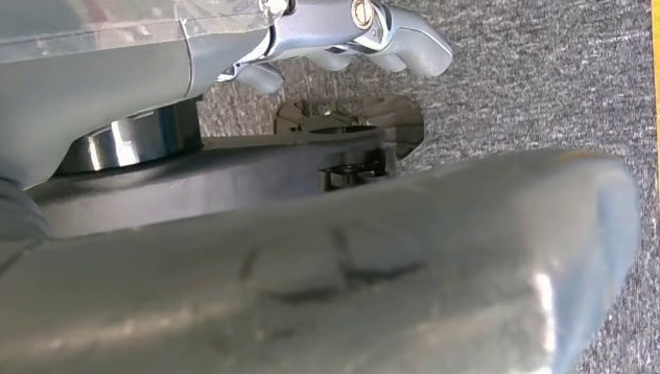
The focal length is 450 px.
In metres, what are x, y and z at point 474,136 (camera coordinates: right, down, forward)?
(0.151, -0.053, 0.472)

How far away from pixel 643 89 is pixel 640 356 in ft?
0.92

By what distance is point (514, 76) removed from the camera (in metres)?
0.44

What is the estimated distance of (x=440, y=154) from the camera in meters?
0.49

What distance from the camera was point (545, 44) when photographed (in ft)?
1.40

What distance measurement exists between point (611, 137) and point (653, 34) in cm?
9.6

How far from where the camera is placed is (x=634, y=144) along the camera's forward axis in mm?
427

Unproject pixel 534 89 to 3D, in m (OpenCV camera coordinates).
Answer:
(0.200, -0.096, 0.441)

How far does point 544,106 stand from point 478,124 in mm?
64

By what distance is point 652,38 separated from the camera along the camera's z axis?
39.9 cm

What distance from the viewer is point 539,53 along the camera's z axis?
0.43m

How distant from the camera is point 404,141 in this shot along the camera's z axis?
49.1 centimetres

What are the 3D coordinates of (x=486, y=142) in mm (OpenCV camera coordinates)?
(163, -46, 472)

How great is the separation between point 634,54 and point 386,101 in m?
0.23

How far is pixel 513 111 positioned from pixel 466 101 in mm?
47

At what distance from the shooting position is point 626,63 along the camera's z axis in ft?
1.35

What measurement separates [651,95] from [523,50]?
12.1 centimetres

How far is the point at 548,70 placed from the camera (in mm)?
432
